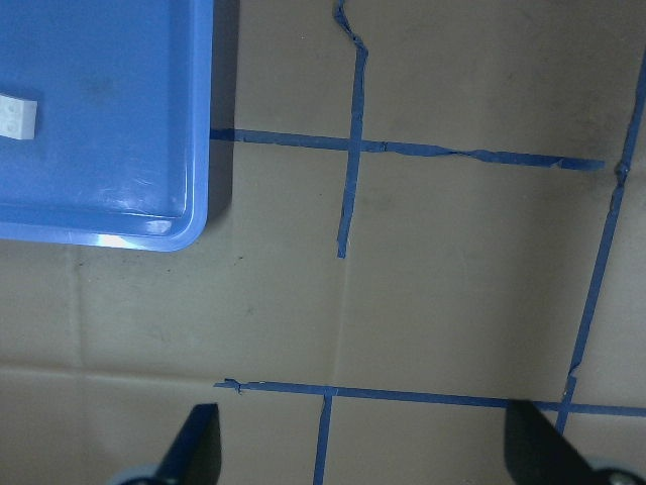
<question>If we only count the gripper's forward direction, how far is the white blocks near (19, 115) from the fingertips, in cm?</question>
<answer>The white blocks near (19, 115) is 23.8 centimetres ahead.</answer>
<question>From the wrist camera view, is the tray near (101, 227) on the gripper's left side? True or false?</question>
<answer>True</answer>
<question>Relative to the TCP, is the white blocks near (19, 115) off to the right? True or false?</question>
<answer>False</answer>
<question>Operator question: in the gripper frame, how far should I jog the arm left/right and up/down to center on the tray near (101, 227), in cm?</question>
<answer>Aligning the claw with the tray near (101, 227) in the gripper's own frame takes 20.4 centimetres to the left and 4.3 centimetres up.</answer>
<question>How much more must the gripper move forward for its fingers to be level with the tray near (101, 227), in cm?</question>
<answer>About 24.7 centimetres.</answer>
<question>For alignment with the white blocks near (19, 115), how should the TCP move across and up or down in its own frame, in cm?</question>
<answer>Move the gripper 26.3 centimetres to the left and 13.6 centimetres up.</answer>
